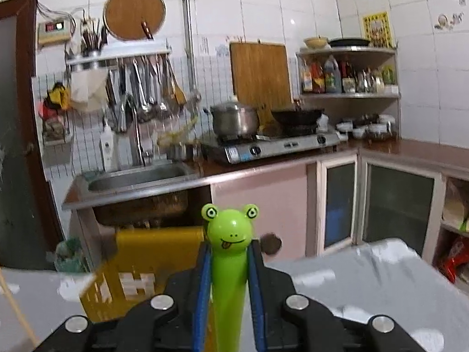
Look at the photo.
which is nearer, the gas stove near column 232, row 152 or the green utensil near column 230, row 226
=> The green utensil, it seems.
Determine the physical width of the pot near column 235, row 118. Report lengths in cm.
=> roughly 23.7 cm
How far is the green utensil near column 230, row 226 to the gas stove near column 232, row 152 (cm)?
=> My estimate is 117.0 cm.
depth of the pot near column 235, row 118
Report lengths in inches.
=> 53.9 in, roughly.
